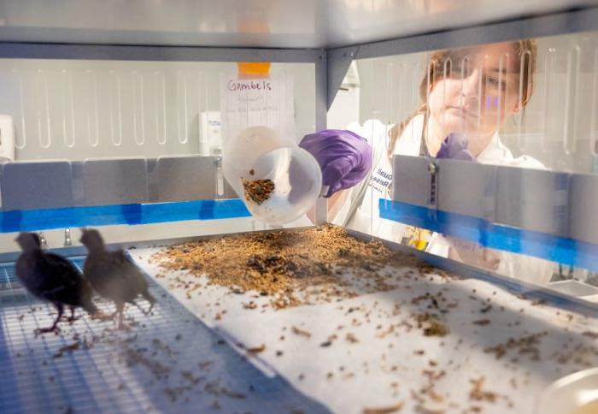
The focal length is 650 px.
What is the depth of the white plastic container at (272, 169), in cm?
151.1
